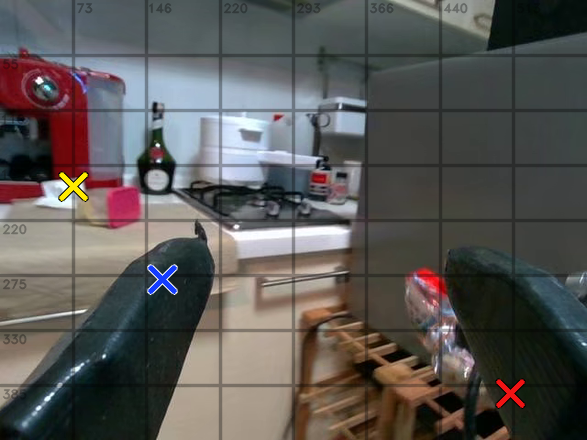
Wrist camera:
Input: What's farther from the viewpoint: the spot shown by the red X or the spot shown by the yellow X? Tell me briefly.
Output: the spot shown by the yellow X
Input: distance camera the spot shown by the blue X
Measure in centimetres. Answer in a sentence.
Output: I'd say 7.1 centimetres.
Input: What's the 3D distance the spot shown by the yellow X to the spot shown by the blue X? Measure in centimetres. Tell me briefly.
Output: 81.4 centimetres or so.
